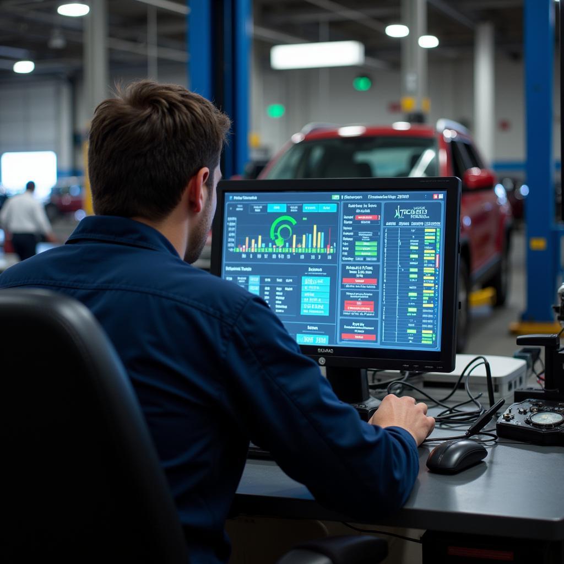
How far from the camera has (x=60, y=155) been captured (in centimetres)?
2970

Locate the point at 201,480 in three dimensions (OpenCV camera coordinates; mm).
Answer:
(-124, 306, 1296)

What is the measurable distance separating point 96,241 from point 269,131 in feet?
85.8

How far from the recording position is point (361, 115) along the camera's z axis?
26.7 m

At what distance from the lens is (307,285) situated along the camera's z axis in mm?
2051

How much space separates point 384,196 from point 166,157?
758mm

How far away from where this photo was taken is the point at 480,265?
23.7 feet

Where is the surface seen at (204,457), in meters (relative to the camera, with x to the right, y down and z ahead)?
(-0.12, 0.27, 1.29)

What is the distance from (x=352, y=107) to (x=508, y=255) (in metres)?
18.3

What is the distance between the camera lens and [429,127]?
670cm

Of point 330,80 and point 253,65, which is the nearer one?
point 253,65

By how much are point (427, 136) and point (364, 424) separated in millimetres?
5448

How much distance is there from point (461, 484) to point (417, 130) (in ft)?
17.5

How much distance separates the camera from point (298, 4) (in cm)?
1919

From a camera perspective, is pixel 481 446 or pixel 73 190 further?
pixel 73 190

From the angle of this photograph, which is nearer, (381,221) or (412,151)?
(381,221)

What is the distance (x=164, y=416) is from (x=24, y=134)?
3093 centimetres

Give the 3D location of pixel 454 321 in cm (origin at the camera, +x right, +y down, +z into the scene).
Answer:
(39, 9, 190)

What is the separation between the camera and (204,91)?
6.93 meters

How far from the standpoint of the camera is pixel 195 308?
4.16 ft

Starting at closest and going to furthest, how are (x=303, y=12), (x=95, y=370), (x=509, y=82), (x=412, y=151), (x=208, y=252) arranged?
(x=95, y=370) < (x=208, y=252) < (x=412, y=151) < (x=303, y=12) < (x=509, y=82)

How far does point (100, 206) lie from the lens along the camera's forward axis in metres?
1.44

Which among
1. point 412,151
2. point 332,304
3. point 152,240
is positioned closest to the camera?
point 152,240
